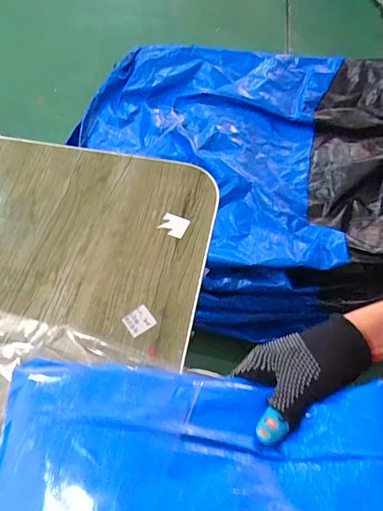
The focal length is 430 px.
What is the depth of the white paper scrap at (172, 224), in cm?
53.4
